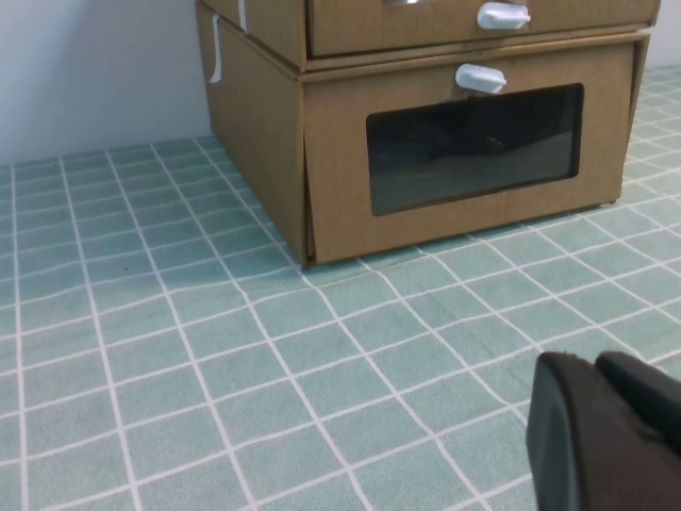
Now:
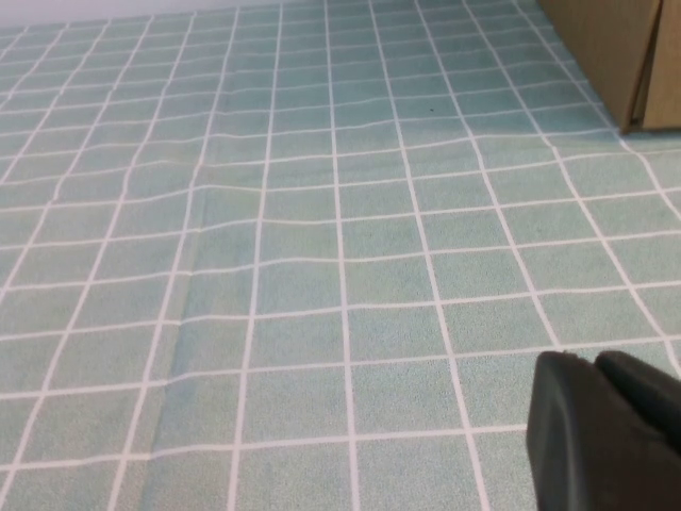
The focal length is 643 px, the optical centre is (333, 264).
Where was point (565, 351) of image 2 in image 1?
[261, 507]
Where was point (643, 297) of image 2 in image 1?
[329, 429]
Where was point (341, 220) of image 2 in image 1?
[24, 410]
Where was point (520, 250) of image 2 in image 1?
[217, 405]
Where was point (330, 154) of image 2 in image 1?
[13, 334]
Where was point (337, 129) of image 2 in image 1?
[23, 303]
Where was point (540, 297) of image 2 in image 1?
[236, 453]
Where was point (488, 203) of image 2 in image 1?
[185, 360]
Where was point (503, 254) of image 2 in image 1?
[200, 413]
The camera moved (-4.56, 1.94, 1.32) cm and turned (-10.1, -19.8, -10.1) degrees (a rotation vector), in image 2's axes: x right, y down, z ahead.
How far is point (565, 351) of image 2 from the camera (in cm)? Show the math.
In image 1: (261, 507)
Lens distortion: small
Corrected for the turn = (261, 507) rotated by (10.1, 19.8, 10.1) degrees = (453, 390)
Parallax in x = 453 - 565 = -112 px
Pixels from centre = 453 - 333 = 120 px
Depth = (focal length * move right - pixels from centre * move ahead) / parallax = (643 * (-4.56) - 120 * 1.32) / (-112) = (-2932.08 - 158.4) / (-112) = -3090.48 / (-112) = 27.6 cm
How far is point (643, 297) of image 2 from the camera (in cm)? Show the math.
In image 1: (329, 429)
Lens distortion: small
Corrected for the turn = (329, 429) rotated by (10.1, 19.8, 10.1) degrees = (536, 334)
Parallax in x = 536 - 643 = -107 px
Pixels from centre = 536 - 333 = 203 px
Depth = (focal length * move right - pixels from centre * move ahead) / parallax = (643 * (-4.56) - 203 * 1.32) / (-107) = (-2932.08 - 267.96) / (-107) = -3200.04 / (-107) = 29.9 cm
